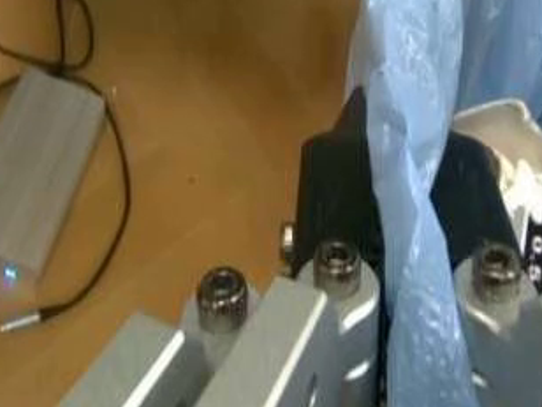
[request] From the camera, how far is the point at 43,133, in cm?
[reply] Roughly 93.0 centimetres.
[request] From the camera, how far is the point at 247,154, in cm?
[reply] Roughly 102.5 centimetres.
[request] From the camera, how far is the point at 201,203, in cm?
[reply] Roughly 97.0 centimetres.
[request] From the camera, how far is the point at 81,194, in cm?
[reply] Roughly 93.8 centimetres.
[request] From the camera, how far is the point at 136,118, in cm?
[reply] Roughly 101.1 centimetres.
